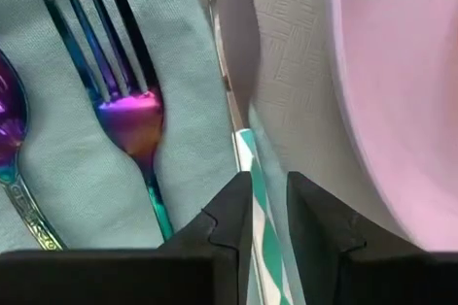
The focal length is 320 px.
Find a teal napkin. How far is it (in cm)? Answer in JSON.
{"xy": [81, 174], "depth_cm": 11.9}
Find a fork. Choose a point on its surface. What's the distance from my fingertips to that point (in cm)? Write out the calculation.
Where the fingertips would meet: pixel (273, 188), depth ≈ 11.0 cm
Fork: pixel (128, 111), depth ≈ 11.4 cm
Forward = object depth - fingertip depth = 11.4 - 11.0 = 0.4 cm
Right of the fingertips ≈ -5.2 cm
Down from the fingertips ≈ -2.7 cm
Straight-line distance = √(forward² + right² + down²) = √(0.4² + (-5.2)² + (-2.7)²) = 5.9 cm
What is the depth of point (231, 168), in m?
0.13
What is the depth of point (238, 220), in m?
0.07
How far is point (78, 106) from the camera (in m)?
0.11
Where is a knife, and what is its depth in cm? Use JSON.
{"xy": [264, 244], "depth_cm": 13.3}
